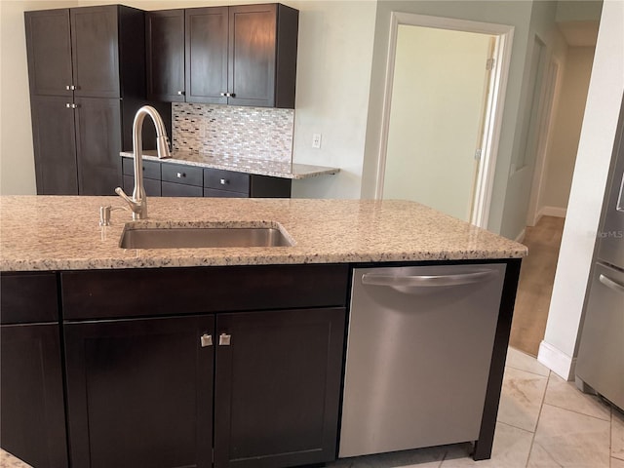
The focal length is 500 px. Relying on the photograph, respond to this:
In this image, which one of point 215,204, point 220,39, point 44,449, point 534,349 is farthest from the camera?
point 220,39

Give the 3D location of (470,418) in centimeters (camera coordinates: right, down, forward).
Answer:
(61, 72, 193)

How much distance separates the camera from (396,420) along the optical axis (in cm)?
185

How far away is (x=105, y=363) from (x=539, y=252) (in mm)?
4875

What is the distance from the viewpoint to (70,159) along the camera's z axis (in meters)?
4.70

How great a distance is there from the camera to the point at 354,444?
1830 mm

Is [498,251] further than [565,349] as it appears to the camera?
No

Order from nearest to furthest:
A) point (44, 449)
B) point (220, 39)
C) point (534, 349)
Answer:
point (44, 449)
point (534, 349)
point (220, 39)

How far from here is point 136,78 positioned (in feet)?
14.5

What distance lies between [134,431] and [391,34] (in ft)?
10.4

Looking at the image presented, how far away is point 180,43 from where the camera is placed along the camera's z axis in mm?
4191

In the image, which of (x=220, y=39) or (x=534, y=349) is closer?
(x=534, y=349)

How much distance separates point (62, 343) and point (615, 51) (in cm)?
262

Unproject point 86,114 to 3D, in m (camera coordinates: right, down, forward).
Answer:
(-2.04, -1.08, 4.51)

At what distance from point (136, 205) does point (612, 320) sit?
2.16 metres

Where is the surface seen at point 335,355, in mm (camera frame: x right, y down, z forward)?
(82, 418, 1718)

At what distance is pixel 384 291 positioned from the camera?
1688 mm

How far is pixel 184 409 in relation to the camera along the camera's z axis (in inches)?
64.1

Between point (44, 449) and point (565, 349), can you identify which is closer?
point (44, 449)

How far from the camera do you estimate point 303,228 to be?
1896 mm

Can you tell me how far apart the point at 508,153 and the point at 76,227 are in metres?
3.43

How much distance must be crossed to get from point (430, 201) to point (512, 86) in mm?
1470

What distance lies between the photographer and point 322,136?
4043 mm
